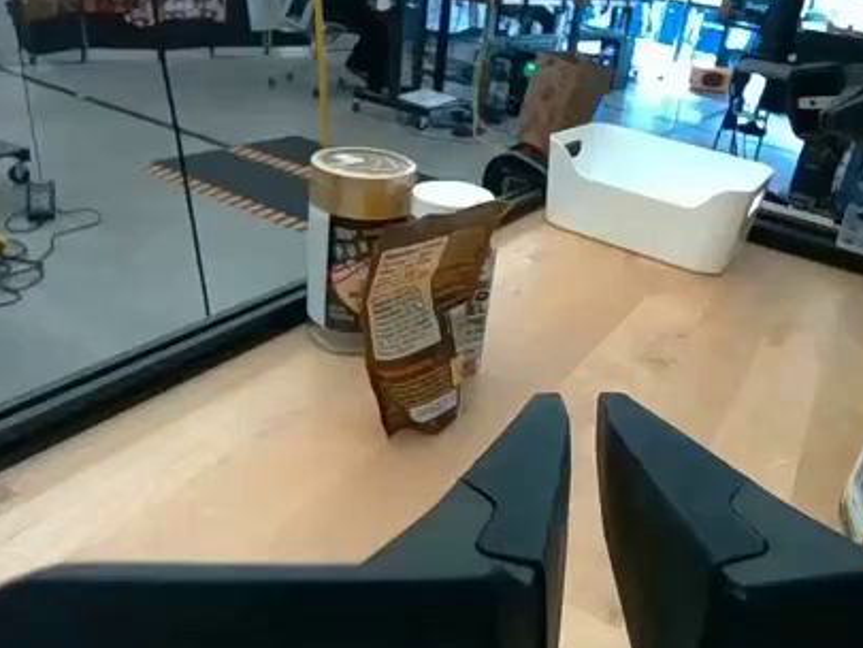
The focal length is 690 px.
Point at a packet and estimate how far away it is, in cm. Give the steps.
Location: (433, 250)
Opposite edges: (393, 432), (440, 215)
Size in pixels = √((440 − 393)² + (432 − 215)²) = 222 px
Real size ≈ 11.1 cm
Distance from the camera = focal length × real size ÷ size in pixels = 690 × 11.1 ÷ 222 = 34.5 cm
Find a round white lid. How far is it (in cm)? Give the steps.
Location: (437, 197)
Opposite edges: (412, 199), (493, 199)
Size in pixels = 493 − 412 = 81 px
Real size ≈ 4.3 cm
Distance from the camera = focal length × real size ÷ size in pixels = 690 × 4.3 ÷ 81 = 36.6 cm
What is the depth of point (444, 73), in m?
4.845
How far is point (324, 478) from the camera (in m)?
0.315
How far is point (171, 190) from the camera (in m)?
2.923
